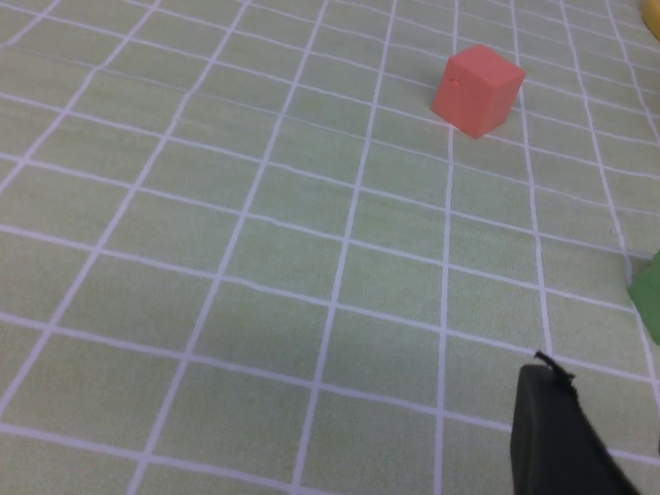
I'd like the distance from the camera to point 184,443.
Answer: about 20.2 centimetres
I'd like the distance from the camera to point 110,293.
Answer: about 23.7 centimetres
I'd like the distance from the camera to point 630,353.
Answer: about 27.0 centimetres
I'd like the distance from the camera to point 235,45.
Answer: about 38.2 centimetres
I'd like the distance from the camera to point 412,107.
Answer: about 37.5 centimetres
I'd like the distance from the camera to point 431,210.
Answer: about 31.1 centimetres
